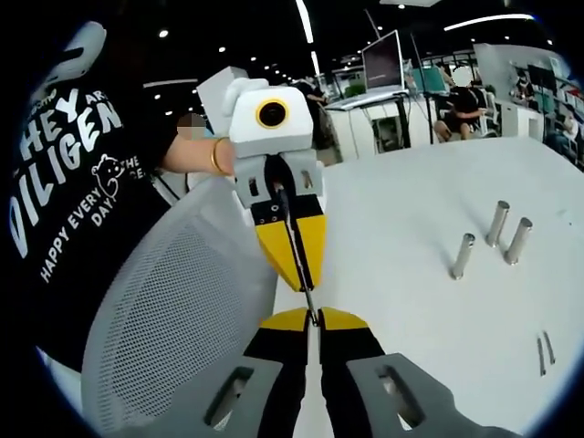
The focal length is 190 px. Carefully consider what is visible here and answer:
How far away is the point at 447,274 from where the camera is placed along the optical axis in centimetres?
17.9

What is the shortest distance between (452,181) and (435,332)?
0.319 meters

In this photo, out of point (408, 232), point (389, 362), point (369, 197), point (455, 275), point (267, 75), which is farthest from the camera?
point (267, 75)

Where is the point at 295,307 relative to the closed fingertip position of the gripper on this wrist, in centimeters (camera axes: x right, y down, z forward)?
(-1.5, 4.2, 9.6)

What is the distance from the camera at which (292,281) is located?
0.355 feet

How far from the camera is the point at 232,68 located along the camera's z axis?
2830 millimetres

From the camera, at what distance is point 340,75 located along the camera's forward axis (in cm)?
336.6

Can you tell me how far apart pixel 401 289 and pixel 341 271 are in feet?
0.272

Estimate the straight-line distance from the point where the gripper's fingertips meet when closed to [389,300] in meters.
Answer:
0.113

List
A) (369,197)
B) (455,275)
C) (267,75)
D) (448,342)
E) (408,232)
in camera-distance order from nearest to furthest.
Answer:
(448,342) < (455,275) < (408,232) < (369,197) < (267,75)

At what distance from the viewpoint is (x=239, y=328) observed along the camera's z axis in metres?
0.219

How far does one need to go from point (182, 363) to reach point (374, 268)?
0.841ft

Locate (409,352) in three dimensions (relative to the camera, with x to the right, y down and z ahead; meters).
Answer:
(0.100, 0.124, 0.132)

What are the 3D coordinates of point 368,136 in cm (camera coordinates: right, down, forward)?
(66.5, -89.1, 178.6)

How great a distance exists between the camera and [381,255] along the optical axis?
0.241m

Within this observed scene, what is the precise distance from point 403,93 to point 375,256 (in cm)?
54.8

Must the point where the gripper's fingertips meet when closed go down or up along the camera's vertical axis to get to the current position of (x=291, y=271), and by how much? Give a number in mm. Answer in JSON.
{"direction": "up", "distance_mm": 33}

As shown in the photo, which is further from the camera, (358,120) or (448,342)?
(358,120)

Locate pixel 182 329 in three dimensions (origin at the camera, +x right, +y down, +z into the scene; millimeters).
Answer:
(-133, 118, 157)

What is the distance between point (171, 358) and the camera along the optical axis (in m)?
0.127

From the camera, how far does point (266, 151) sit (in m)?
0.166

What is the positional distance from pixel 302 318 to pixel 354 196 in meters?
0.322

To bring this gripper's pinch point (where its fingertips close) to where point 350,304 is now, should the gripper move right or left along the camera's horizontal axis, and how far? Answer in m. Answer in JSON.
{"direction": "right", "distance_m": 0.049}

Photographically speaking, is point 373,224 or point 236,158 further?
point 373,224

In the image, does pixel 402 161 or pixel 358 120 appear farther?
pixel 358 120

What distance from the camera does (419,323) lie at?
152 mm

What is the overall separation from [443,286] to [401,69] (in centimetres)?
64.8
